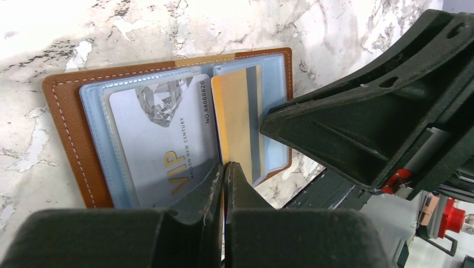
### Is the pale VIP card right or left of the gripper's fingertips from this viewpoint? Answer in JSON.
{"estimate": "left"}

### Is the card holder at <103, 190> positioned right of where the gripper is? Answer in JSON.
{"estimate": false}

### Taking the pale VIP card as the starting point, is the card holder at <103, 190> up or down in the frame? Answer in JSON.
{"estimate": "down"}

